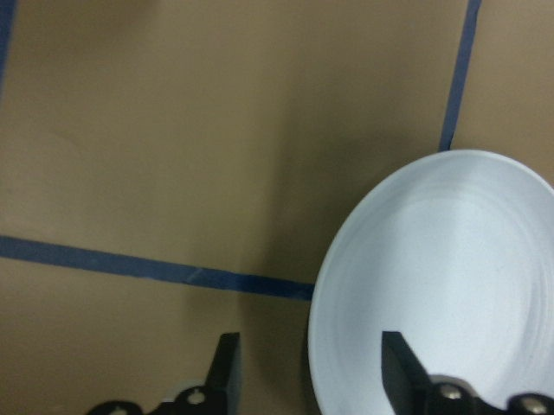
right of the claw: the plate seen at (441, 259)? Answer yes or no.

yes

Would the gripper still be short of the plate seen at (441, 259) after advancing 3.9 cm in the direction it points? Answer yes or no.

yes

